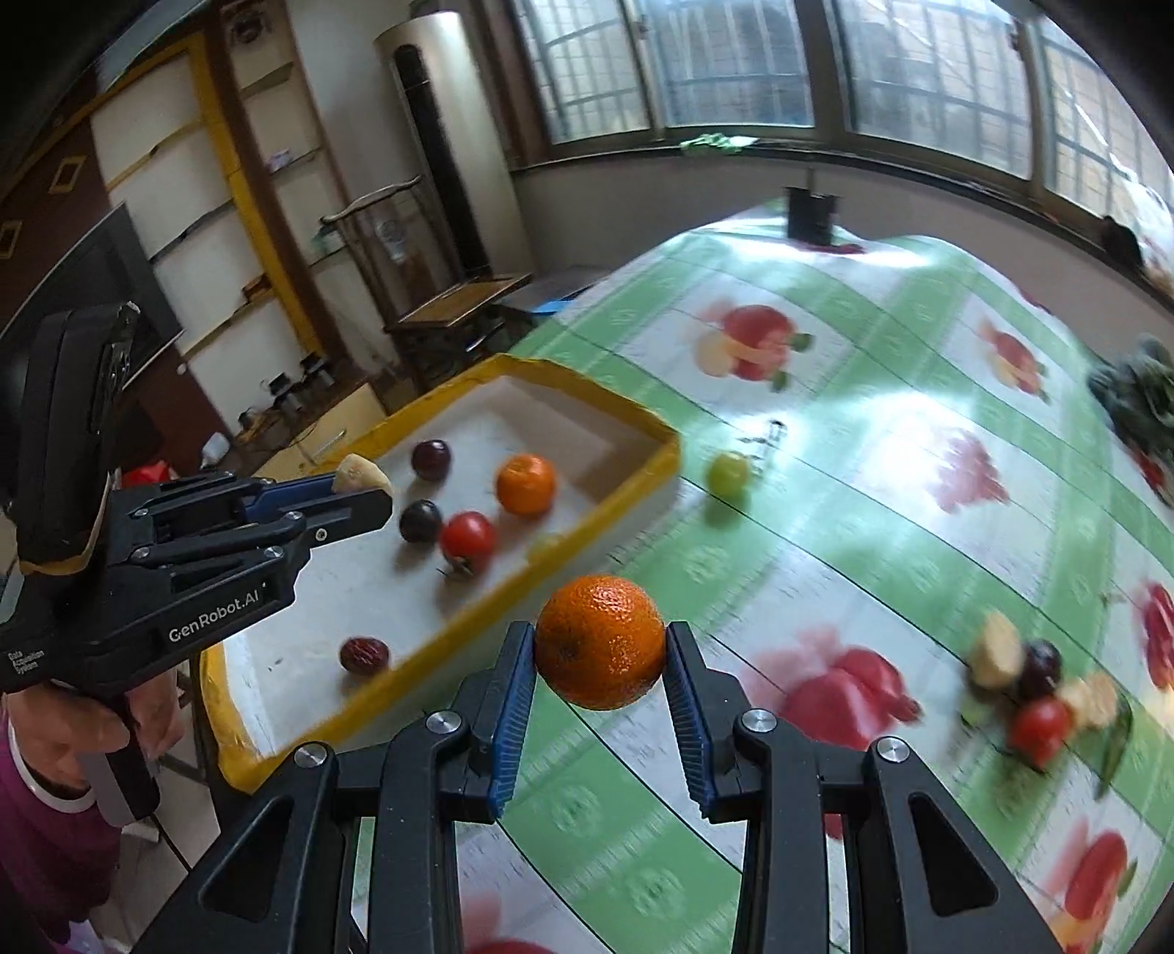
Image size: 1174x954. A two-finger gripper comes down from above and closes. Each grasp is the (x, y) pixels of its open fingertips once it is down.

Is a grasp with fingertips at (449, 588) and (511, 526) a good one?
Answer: Yes

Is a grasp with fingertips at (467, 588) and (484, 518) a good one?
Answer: Yes

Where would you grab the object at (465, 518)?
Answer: [[436, 543], [520, 562]]

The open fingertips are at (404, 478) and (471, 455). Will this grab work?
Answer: Yes

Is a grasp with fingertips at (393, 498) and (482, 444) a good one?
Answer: Yes

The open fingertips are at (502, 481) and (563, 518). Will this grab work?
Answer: Yes

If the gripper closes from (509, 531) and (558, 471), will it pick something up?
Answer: Yes

